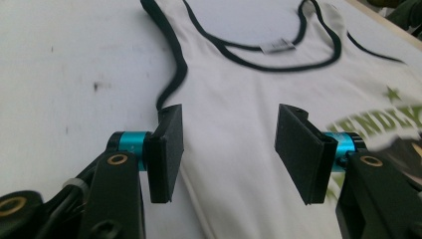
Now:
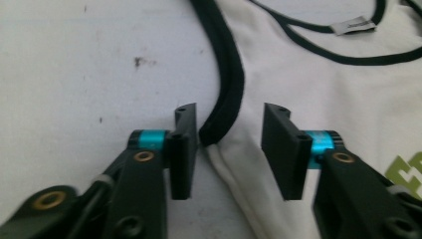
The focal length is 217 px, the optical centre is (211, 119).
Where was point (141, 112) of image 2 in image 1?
[99, 122]
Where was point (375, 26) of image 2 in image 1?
[294, 45]
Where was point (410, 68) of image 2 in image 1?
[318, 73]
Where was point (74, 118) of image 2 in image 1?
[45, 130]
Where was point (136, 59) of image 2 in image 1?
[95, 84]
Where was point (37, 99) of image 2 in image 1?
[14, 119]
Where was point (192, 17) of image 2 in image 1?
[141, 49]
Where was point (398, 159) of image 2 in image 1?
hidden
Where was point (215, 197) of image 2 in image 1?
hidden
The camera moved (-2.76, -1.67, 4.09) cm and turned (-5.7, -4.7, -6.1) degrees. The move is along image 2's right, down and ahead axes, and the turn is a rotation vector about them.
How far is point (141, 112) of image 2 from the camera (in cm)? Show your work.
Same point in image 1: (99, 122)
Lens distortion: small
Without the rotation = (99, 122) rotated by (5.7, 4.7, 6.1) degrees = (121, 90)
Parallax in y = 90 - 112 = -22 px
Pixels from centre = 90 - 119 = -29 px
Depth = (focal length * move down - pixels from centre * move ahead) / parallax = (217 * (-1.67) - (-29) * 4.09) / (-22) = (-362.39 - (-118.61)) / (-22) = -243.78 / (-22) = 11.1 cm
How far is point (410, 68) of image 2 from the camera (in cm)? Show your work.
Same point in image 1: (318, 73)
Lens distortion: small
Without the rotation = (318, 73) rotated by (5.7, 4.7, 6.1) degrees = (350, 61)
Parallax in x = 350 - 410 = -60 px
Pixels from centre = 350 - 211 = 139 px
Depth = (focal length * move right - pixels from centre * move ahead) / parallax = (217 * (-2.76) - 139 * 4.09) / (-60) = (-598.92 - 568.51) / (-60) = -1167.43 / (-60) = 19.5 cm
